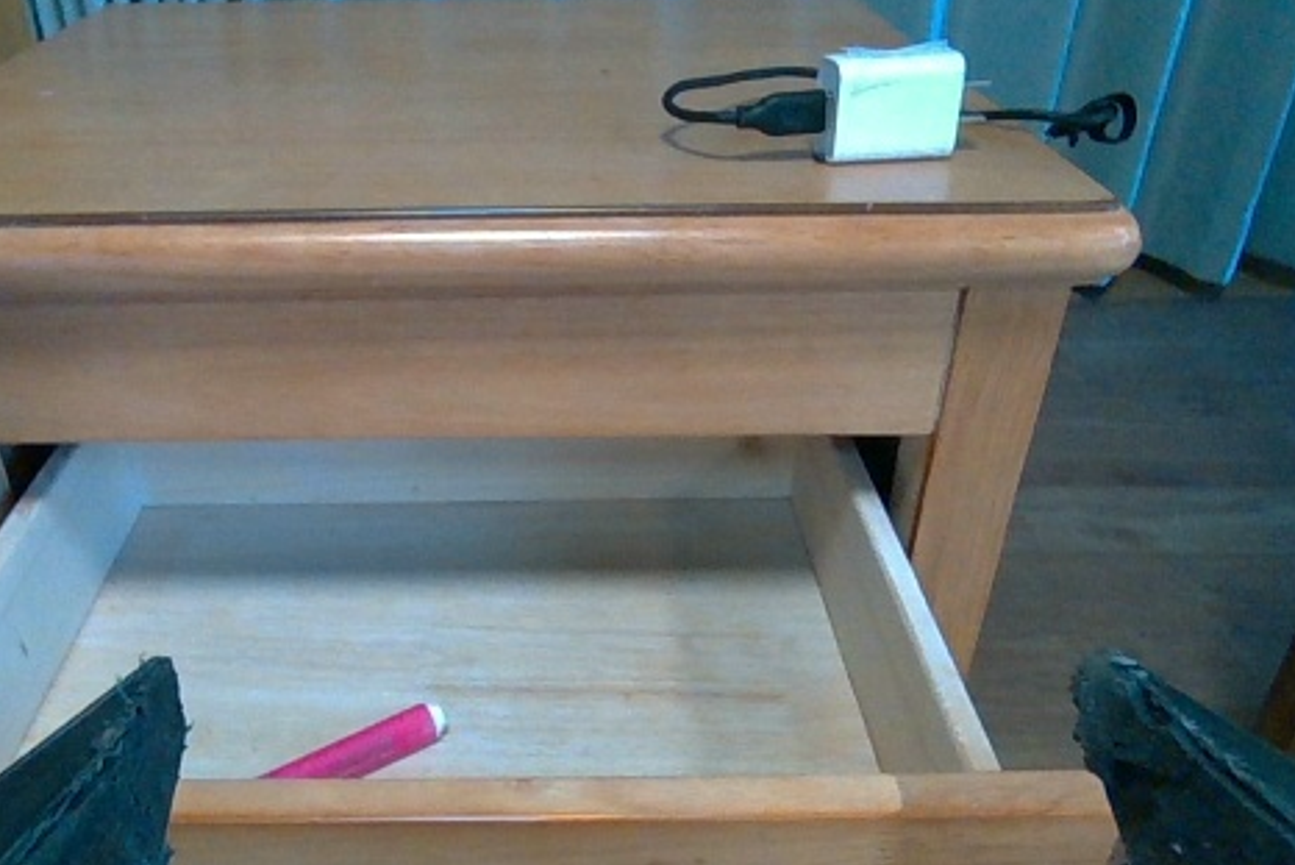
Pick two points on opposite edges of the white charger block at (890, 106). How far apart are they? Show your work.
True span ≈ 3.9 cm
Edge pixels: (887, 50), (893, 159)
Apparent span = √((893 − 887)² + (159 − 50)²) = 109 px
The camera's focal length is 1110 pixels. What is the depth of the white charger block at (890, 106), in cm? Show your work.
Distance = focal length × true span / apparent span = 1110 × 3.9 / 109 = 39.7 cm
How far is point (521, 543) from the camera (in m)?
0.54
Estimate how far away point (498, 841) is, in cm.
27.9
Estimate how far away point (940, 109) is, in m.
0.41
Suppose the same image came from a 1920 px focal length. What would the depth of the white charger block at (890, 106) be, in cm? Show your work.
Distance = focal length × true span / apparent span = 1920 × 3.9 / 109 = 68.7 cm
